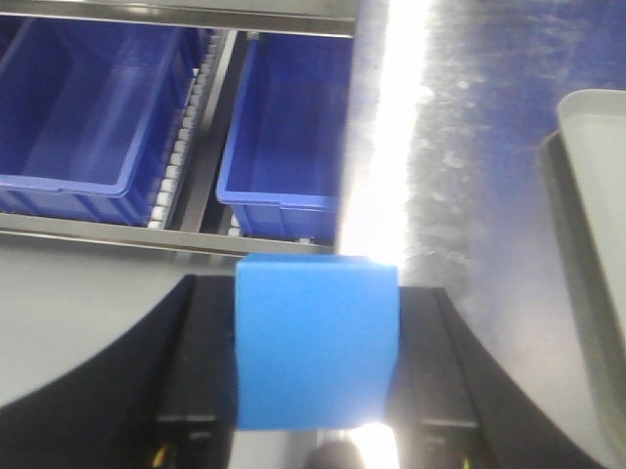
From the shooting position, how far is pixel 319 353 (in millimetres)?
100

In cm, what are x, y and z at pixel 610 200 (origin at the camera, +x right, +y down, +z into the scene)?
(19.4, -0.8, 30.3)

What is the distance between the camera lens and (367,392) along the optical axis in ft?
0.34

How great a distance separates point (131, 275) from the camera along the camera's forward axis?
1.11 meters

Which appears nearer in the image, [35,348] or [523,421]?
[523,421]

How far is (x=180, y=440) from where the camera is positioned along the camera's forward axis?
0.254ft

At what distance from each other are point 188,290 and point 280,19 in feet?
1.52

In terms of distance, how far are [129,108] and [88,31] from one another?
175 millimetres

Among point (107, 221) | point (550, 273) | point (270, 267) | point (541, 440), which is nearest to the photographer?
point (541, 440)

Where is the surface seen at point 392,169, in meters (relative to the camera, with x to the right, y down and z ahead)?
(0.059, -0.029, 0.312)

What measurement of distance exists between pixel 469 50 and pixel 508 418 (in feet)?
1.16

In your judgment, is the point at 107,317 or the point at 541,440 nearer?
the point at 541,440

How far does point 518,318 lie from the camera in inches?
10.46

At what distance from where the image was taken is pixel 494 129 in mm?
335

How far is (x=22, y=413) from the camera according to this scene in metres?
0.06

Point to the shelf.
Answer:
(195, 240)

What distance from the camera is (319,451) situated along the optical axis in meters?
0.22

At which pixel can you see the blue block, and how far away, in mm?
[315,341], 100 mm

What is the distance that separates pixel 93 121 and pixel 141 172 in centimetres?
29.2
